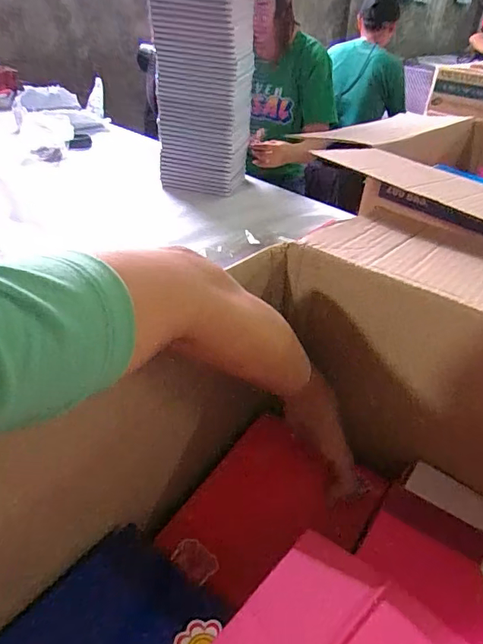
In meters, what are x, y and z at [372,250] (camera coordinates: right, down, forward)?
(0.124, -0.067, 0.446)

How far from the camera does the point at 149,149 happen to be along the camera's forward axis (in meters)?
1.50

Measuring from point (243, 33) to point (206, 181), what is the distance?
34.9 cm

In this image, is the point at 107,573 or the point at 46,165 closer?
the point at 107,573

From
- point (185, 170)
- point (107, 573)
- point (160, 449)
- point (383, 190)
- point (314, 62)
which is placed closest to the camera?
point (107, 573)

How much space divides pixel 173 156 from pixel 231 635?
1092 millimetres

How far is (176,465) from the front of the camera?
0.45 meters

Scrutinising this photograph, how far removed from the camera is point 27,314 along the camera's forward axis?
203mm

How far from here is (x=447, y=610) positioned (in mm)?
352

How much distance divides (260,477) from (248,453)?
0.095 ft

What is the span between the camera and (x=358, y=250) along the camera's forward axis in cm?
44.7

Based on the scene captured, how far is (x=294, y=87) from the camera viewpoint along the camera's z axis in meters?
1.48

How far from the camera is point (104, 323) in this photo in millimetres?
228

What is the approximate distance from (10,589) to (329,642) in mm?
213

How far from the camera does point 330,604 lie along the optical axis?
1.140ft

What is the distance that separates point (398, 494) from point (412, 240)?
0.24 m

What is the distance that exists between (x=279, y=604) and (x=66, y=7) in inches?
94.26

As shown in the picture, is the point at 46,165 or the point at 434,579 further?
the point at 46,165

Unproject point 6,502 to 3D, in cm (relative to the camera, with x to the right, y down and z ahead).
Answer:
(-14.2, 10.9, 30.9)

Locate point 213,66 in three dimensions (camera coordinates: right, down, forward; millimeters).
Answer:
(-64, -599, 1114)

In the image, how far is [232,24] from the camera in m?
1.04

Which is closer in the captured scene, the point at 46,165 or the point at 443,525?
the point at 443,525

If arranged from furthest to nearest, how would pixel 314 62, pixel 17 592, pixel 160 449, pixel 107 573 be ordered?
pixel 314 62 → pixel 160 449 → pixel 107 573 → pixel 17 592
